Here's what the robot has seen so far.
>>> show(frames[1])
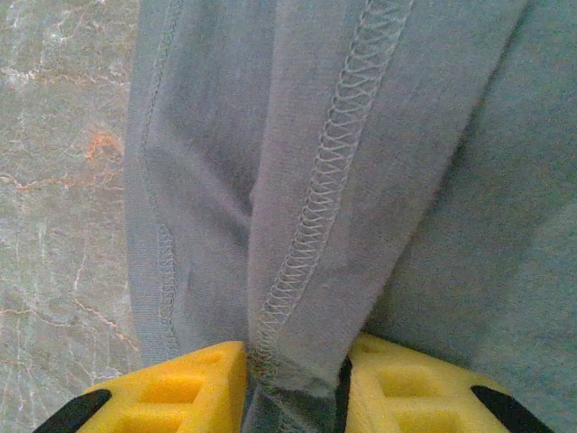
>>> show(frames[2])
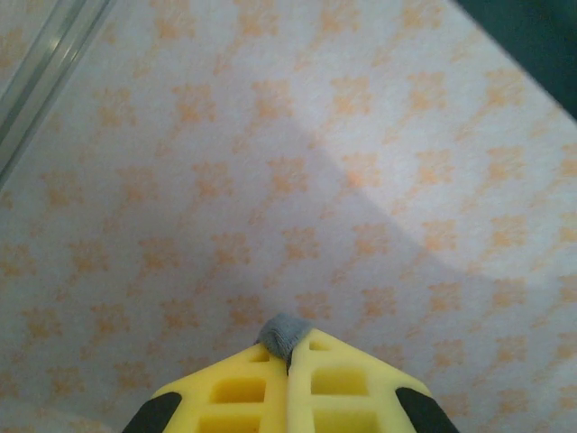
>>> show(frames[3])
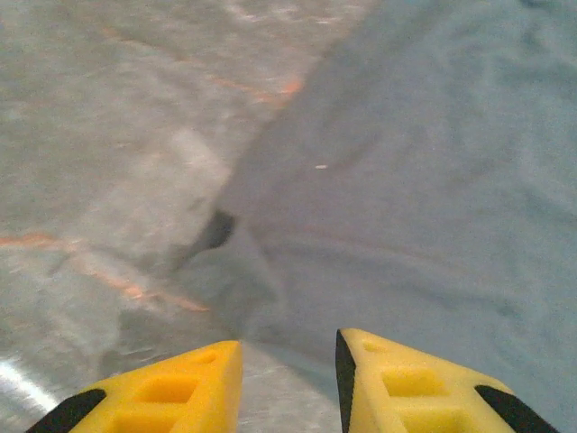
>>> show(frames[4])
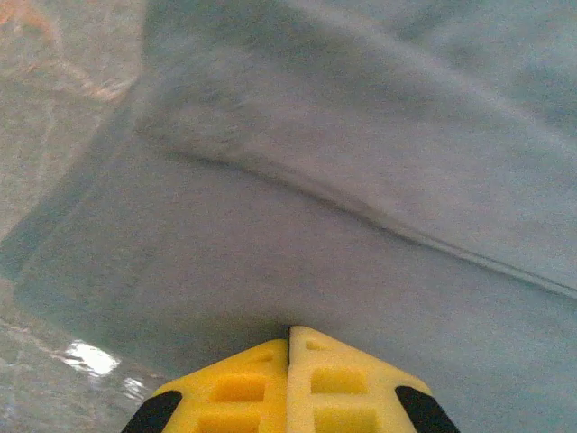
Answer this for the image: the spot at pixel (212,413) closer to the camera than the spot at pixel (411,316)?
yes
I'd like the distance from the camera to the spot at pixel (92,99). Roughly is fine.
10 centimeters
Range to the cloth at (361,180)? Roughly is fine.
11 centimeters
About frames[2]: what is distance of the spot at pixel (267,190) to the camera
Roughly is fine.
46 centimeters
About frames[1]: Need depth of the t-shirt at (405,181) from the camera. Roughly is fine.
7 centimeters
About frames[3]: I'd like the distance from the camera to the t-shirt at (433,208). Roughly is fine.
24 centimeters
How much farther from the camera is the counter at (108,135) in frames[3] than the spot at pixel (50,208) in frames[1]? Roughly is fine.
4 centimeters
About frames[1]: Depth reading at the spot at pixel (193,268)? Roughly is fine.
12 centimeters
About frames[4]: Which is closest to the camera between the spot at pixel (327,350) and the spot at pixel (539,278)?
the spot at pixel (327,350)
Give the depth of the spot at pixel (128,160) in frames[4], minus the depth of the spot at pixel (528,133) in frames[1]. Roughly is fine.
3 centimeters
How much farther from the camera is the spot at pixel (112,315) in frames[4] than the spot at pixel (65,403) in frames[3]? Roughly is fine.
4 centimeters
